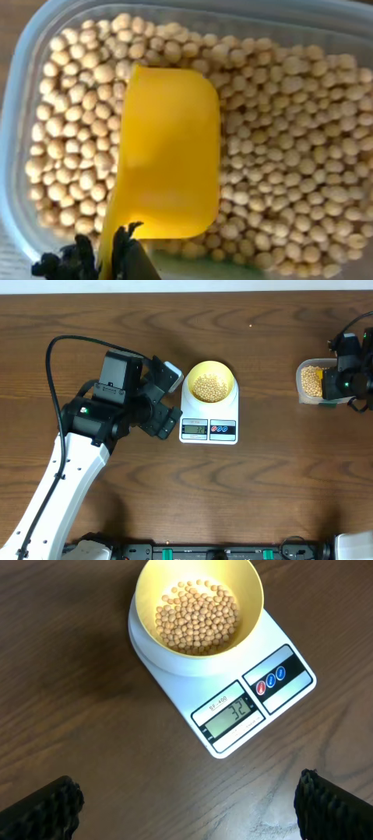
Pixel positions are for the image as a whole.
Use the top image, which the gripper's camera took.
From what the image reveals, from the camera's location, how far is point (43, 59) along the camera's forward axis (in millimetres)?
155

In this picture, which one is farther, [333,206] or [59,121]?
[333,206]

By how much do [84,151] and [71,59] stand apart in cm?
3.6

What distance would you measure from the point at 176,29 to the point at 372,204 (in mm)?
103

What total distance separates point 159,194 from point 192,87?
0.136 ft

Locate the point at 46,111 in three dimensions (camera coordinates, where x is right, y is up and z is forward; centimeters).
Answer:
(-5.3, 1.1, 15.8)

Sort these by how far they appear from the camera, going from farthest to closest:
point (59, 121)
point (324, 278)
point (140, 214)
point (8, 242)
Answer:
point (8, 242), point (324, 278), point (59, 121), point (140, 214)

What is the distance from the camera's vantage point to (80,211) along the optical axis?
0.167 metres

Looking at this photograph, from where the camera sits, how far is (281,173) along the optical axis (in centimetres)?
19.1

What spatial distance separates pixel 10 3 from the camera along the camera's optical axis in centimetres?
21.7

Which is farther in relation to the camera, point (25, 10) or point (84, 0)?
point (25, 10)

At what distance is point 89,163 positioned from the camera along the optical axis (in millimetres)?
168

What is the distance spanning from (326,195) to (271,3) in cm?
8.0

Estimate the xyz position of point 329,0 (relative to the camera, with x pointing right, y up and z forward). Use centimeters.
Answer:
(4.9, 5.0, 16.5)

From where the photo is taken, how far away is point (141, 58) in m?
0.174

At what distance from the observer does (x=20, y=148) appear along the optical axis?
15.2cm

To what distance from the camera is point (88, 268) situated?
0.084 metres
